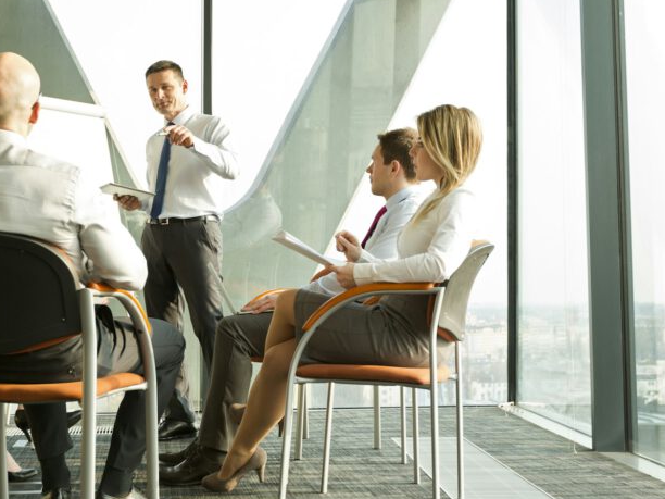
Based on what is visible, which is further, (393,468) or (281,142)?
(281,142)

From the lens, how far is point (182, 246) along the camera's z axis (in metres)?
4.63

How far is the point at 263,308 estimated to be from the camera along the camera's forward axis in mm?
3563

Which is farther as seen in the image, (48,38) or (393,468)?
(48,38)

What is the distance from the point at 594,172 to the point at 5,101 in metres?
2.59

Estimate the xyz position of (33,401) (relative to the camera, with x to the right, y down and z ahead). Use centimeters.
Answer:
(-71, 36, 236)

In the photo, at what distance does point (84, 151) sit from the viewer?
5.55 metres

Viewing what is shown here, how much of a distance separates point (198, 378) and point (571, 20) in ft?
9.11

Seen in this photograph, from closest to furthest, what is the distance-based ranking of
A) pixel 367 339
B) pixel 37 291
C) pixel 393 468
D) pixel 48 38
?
pixel 37 291 → pixel 367 339 → pixel 393 468 → pixel 48 38

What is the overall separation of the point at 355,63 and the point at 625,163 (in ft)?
6.85

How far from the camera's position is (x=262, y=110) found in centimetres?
569

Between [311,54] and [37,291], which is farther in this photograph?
[311,54]

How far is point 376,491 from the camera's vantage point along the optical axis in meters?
3.35

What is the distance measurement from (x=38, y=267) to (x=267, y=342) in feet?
3.89

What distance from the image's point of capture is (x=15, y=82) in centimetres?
245

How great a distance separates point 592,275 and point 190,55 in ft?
8.74

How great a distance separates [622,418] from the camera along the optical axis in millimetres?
4130

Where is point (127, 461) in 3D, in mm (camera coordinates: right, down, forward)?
(-565, 584, 2749)

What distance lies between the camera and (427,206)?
9.83 feet

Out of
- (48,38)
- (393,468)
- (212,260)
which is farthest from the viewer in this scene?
(48,38)

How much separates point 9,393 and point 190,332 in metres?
3.35

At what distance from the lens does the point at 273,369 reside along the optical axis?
304 centimetres

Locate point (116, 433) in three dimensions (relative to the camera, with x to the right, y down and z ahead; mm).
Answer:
(-596, 507, 2751)
